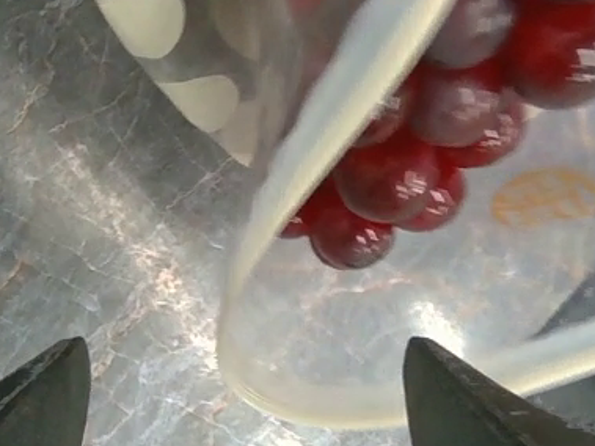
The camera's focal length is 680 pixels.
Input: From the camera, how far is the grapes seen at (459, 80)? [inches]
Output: 4.8 in.
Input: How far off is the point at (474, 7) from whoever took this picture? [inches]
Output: 4.4 in.
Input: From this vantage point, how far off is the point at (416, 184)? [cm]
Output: 14.0 cm.
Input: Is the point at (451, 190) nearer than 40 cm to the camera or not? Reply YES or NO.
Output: YES.
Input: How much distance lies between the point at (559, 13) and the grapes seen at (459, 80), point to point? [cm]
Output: 1.8 cm.
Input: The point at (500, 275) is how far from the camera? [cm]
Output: 30.3 cm.
